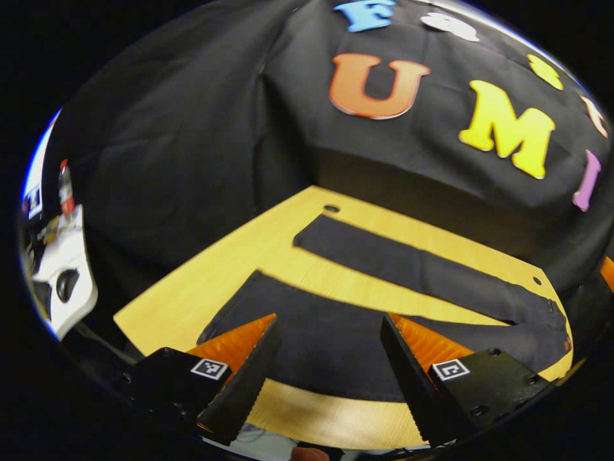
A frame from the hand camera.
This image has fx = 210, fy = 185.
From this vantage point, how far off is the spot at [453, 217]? 0.618 metres.
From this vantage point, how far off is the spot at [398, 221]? 0.650 metres.
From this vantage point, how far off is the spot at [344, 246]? 0.436 metres.
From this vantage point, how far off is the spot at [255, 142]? 0.749 metres.
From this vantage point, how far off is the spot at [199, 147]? 0.622 metres.
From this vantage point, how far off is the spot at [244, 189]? 0.837 metres.
